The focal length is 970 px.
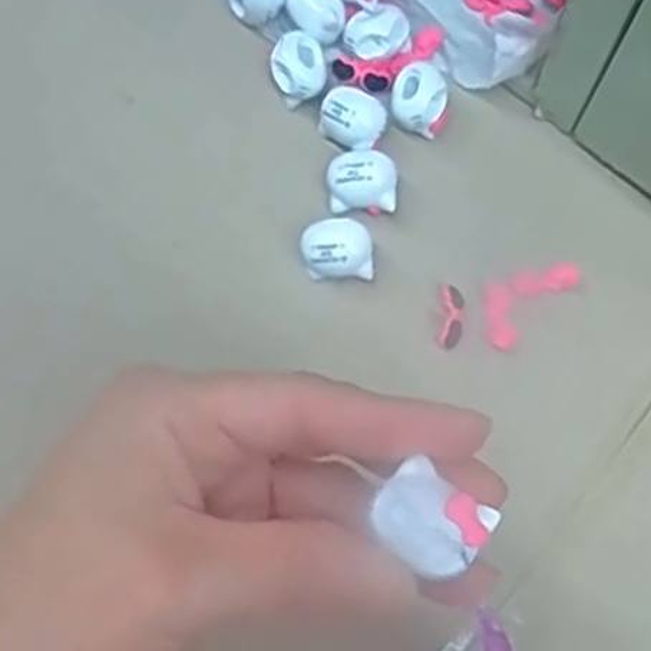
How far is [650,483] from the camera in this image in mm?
343

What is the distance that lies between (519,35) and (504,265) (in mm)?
85

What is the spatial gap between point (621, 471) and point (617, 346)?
0.045 meters

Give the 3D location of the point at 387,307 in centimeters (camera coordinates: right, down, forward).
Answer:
(2.3, -0.7, 36.1)

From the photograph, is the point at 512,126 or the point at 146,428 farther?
the point at 512,126

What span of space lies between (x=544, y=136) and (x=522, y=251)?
0.048 metres

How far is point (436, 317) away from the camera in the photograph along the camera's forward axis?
0.359 meters

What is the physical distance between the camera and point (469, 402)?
35.2cm

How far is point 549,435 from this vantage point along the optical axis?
34.7 cm

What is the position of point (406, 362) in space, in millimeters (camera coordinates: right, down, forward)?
(30, 14, 358)

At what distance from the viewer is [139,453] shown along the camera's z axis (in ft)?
0.713

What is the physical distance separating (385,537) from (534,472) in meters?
0.141

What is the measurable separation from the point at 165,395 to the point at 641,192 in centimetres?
22.2

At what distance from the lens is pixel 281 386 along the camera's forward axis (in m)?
0.223

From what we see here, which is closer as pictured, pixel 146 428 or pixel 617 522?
pixel 146 428

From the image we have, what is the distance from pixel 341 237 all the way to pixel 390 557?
159 millimetres

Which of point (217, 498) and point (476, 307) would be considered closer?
point (217, 498)

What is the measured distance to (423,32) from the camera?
1.253ft

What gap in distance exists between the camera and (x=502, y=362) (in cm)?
35.5

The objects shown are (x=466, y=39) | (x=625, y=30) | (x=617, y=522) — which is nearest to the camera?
(x=625, y=30)

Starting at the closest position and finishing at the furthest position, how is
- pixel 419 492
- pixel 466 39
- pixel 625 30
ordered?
pixel 419 492 → pixel 625 30 → pixel 466 39

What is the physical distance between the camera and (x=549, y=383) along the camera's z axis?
0.352 m

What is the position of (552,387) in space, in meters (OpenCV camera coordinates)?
(0.083, 0.023, 0.352)
